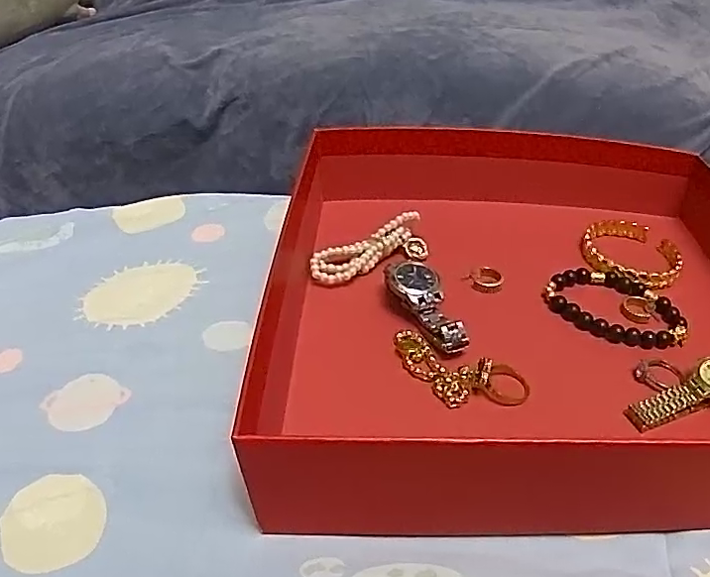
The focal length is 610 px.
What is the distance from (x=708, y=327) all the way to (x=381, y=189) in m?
0.203

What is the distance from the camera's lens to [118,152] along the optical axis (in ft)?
2.655

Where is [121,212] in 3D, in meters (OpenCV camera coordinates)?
(-0.152, -0.056, 0.386)

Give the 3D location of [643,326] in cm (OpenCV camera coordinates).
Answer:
(14.1, 1.3, 28.0)

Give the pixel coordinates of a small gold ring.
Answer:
(486,275)

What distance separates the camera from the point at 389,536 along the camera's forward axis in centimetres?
19.0

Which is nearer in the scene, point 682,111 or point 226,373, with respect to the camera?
point 226,373

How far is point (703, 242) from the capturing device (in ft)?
1.103

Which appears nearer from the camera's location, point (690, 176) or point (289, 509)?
point (289, 509)

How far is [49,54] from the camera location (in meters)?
0.852

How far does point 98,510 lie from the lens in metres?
0.200

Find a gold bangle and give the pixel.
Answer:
[633,253]

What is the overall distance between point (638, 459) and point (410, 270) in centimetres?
14.9

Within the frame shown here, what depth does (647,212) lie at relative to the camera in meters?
0.369

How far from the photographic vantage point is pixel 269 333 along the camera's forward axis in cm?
21.9

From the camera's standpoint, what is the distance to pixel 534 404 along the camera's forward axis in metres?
0.239

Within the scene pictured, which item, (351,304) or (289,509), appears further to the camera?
(351,304)

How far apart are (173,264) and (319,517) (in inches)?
7.71

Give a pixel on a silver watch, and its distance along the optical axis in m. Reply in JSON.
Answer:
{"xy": [421, 297], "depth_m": 0.275}

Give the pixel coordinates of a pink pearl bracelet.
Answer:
(360, 253)

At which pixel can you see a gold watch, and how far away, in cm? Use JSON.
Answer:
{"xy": [687, 387], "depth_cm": 23.8}

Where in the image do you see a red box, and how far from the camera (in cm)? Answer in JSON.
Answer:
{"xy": [558, 481], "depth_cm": 16.9}

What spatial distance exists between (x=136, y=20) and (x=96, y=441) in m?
0.947
